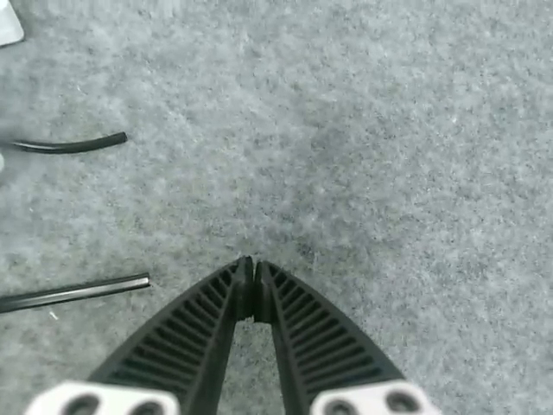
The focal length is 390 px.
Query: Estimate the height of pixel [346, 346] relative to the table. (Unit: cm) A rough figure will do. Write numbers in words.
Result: eight centimetres
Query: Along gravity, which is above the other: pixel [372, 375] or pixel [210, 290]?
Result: pixel [372, 375]
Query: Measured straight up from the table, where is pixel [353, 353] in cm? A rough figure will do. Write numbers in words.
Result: eight centimetres
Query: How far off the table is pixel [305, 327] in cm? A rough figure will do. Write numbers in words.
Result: seven centimetres
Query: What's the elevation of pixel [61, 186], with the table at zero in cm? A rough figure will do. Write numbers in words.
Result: zero centimetres
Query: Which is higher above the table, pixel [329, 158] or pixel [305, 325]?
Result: pixel [305, 325]
